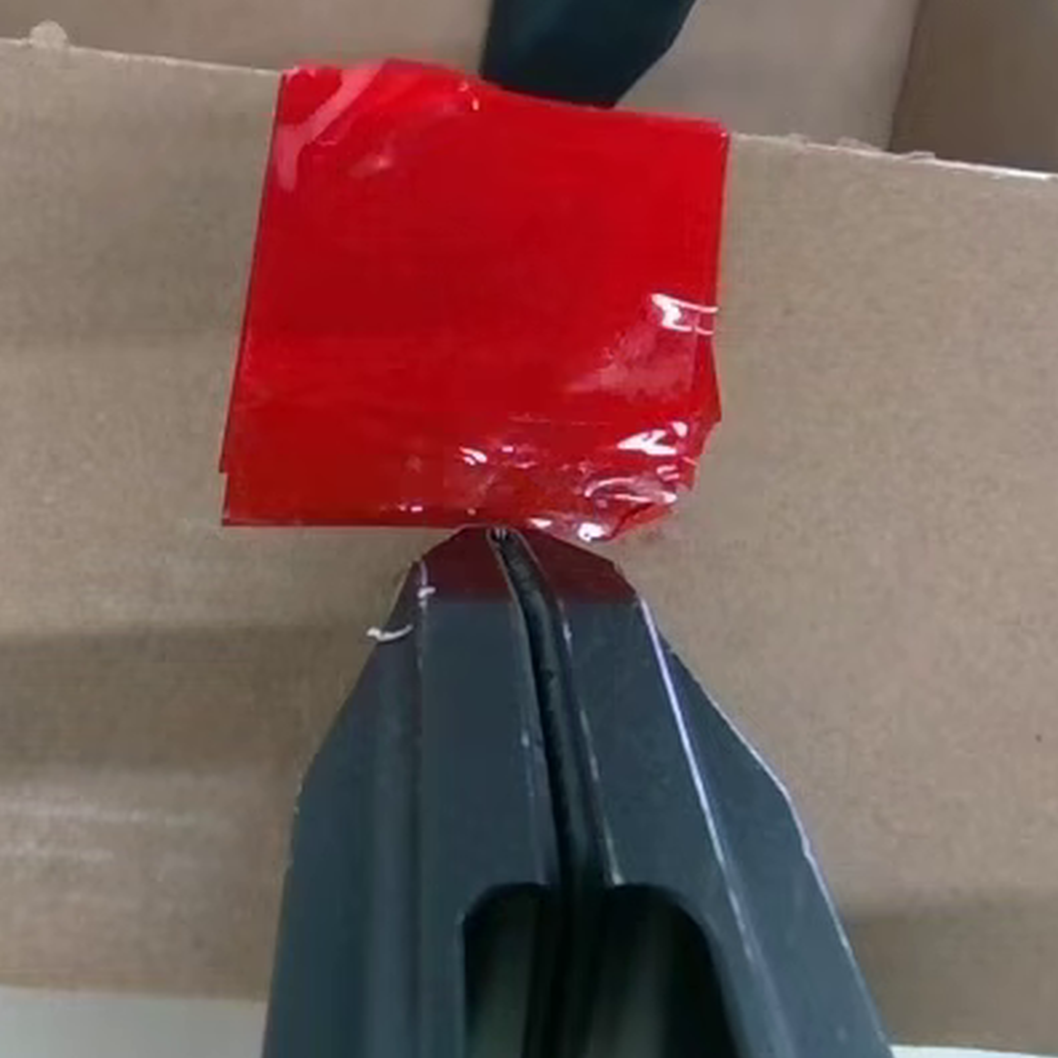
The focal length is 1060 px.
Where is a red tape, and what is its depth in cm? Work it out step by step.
Pixel: (482, 300)
Edges: (248, 290), (718, 311)
Apparent span = sqrt((718 - 248)^2 + (311 - 290)^2) = 470 px
Real span ≈ 4.6 cm
Depth = focal length * real span / apparent span = 1060 * 4.6 / 470 = 10.4 cm
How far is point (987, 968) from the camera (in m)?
0.102
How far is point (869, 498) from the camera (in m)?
0.106
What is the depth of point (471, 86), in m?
0.104
